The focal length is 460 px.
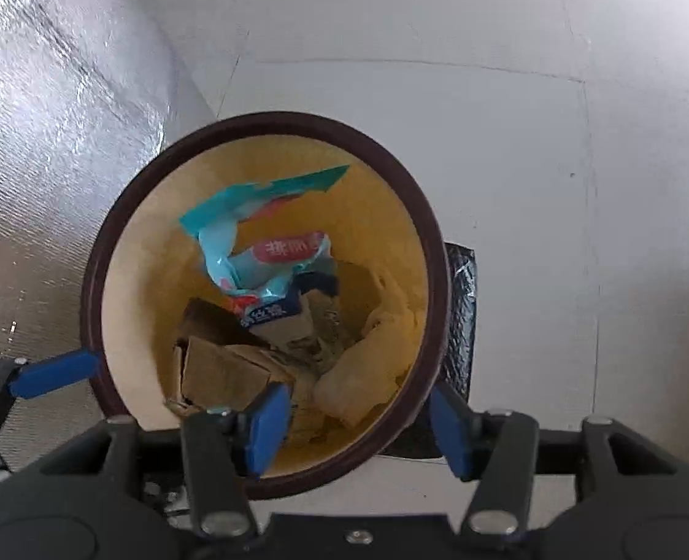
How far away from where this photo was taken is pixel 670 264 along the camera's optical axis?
0.706m

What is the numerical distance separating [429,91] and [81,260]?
739 mm

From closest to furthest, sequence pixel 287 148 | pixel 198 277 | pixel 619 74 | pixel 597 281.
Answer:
pixel 287 148, pixel 198 277, pixel 597 281, pixel 619 74

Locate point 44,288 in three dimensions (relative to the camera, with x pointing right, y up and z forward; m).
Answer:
(-0.279, -0.008, 0.360)

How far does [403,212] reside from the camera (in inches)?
10.94

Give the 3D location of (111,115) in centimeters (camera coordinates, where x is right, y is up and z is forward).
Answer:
(-24.6, 17.2, 41.4)

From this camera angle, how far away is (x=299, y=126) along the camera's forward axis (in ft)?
0.957

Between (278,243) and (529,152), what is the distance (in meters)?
0.670

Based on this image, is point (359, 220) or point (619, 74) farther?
point (619, 74)

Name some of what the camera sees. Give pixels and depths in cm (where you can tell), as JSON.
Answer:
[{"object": "teal snack wrapper", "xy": [256, 247], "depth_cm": 31.9}, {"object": "black mat", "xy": [461, 308]}, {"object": "cardboard box", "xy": [225, 376], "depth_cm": 30.4}]

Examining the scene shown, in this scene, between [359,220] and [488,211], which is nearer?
[359,220]

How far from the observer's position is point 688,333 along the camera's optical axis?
2.185ft

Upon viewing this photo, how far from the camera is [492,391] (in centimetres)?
70.5

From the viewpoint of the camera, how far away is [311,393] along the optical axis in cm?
33.4

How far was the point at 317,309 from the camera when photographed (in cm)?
34.0

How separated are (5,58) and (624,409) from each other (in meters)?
0.947

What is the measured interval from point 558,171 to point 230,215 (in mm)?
699

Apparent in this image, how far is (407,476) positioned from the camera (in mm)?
689
